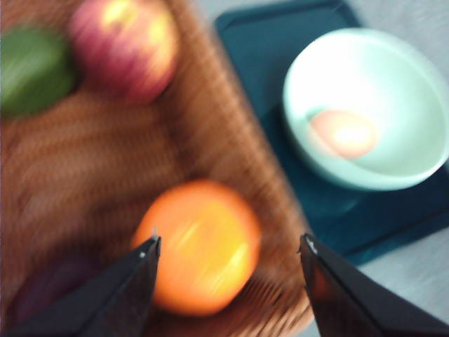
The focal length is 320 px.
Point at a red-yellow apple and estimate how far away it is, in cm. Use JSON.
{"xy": [126, 45], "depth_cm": 20.9}
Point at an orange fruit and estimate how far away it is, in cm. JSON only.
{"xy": [203, 246], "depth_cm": 18.1}
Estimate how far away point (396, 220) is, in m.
0.284
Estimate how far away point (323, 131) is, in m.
0.286
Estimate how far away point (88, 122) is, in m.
0.256
